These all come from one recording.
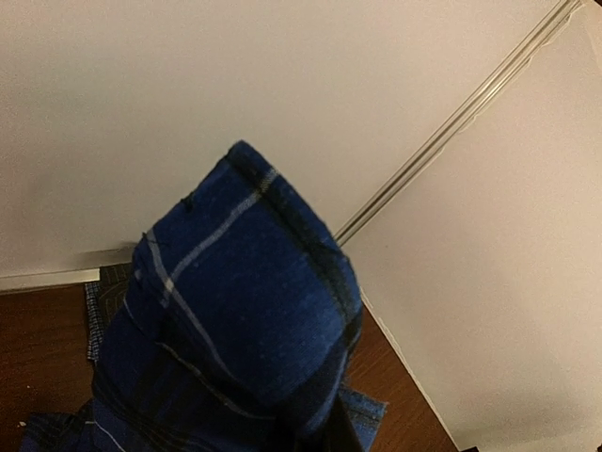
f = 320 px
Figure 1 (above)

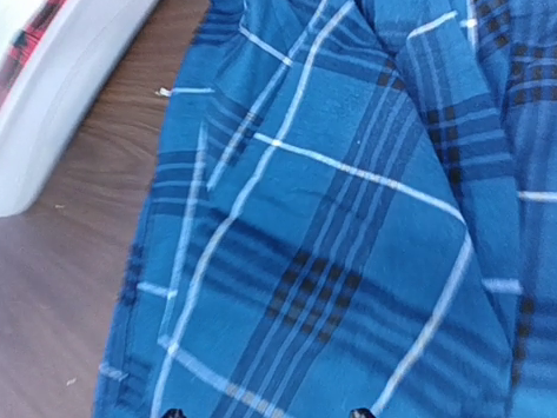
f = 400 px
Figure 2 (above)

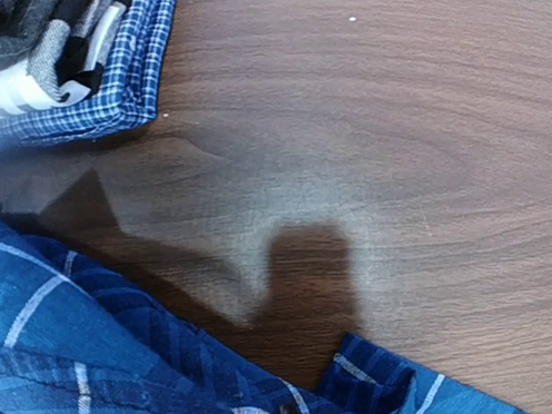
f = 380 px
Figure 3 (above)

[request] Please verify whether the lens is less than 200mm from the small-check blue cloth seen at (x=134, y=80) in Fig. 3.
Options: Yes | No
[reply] Yes
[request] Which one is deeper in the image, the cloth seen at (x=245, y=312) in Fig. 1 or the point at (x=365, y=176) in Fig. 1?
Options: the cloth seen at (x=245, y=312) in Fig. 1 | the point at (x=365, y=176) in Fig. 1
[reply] the point at (x=365, y=176) in Fig. 1
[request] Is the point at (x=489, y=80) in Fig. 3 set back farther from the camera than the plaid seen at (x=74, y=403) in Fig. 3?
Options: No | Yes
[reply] Yes
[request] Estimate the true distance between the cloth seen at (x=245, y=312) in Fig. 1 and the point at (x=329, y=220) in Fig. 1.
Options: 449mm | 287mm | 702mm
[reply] 702mm
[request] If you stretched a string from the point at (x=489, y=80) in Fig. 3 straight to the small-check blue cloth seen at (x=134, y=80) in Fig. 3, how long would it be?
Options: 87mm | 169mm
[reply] 169mm
